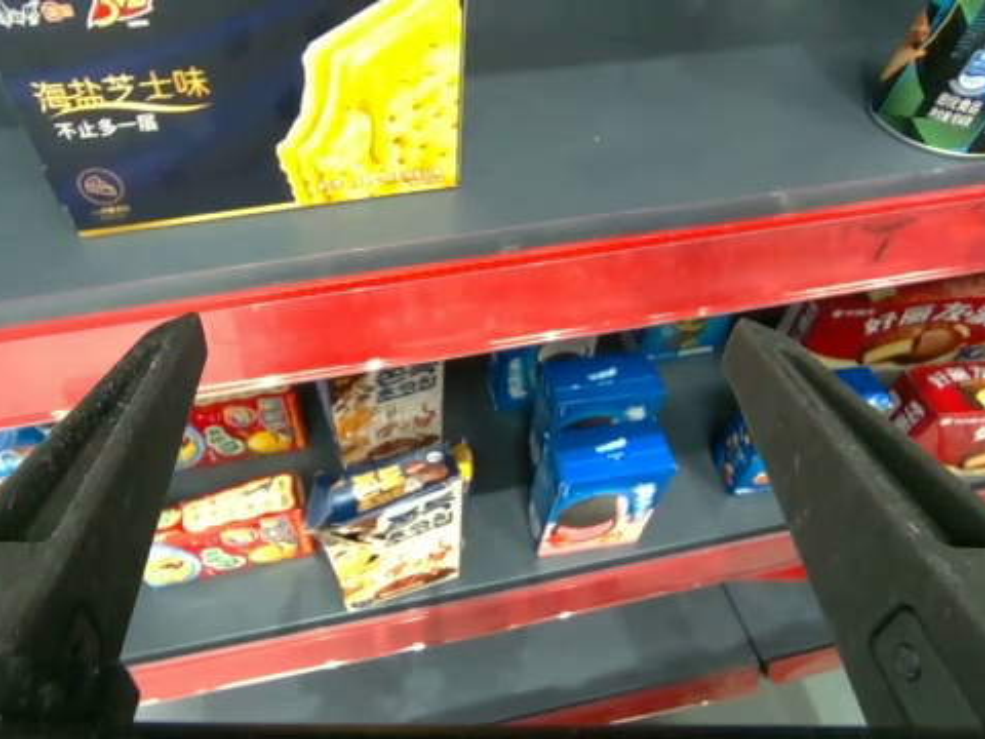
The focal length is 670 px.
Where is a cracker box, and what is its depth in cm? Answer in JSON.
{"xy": [249, 113], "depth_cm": 24.9}
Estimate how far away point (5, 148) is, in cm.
31.0
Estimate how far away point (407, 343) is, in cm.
27.9
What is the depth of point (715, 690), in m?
0.953
